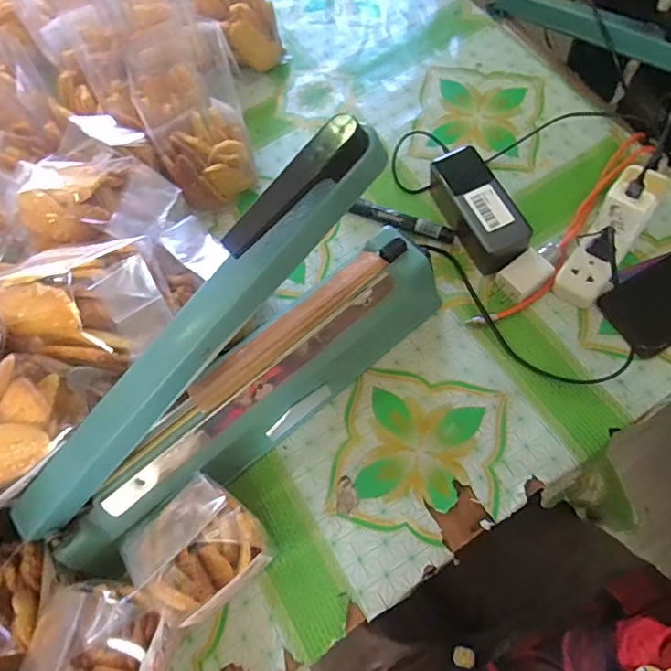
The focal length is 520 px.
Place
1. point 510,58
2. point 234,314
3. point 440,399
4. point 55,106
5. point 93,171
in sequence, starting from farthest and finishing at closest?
point 510,58 > point 55,106 > point 440,399 > point 93,171 > point 234,314

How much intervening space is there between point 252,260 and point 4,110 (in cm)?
46.2

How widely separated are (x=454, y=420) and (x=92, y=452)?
0.989 ft

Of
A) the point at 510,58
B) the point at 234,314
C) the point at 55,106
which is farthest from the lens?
the point at 510,58

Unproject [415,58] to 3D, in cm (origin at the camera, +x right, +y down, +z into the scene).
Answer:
(10.8, -36.5, 68.0)

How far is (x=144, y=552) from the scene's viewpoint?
39.3 cm

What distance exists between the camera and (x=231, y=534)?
0.399 m

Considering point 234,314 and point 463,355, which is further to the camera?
point 463,355

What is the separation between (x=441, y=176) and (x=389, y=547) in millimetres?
368

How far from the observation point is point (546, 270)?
1.696 ft

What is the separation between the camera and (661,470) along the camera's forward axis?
0.979m

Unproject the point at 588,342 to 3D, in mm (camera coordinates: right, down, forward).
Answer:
(250, 7, 500)

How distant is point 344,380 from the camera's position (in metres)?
0.511

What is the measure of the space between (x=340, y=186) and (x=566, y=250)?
0.991ft

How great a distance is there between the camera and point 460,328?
52.6cm

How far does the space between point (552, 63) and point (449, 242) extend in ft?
1.584

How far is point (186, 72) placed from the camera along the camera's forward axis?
1.922 ft

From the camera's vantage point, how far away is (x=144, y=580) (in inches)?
15.08

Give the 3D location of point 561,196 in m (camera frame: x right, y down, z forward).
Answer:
(0.261, -0.160, 0.582)

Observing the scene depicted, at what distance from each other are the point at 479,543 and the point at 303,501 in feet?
0.639

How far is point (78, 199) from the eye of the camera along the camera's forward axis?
44.0 cm

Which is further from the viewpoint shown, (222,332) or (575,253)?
(575,253)

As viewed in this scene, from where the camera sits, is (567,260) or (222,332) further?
(567,260)
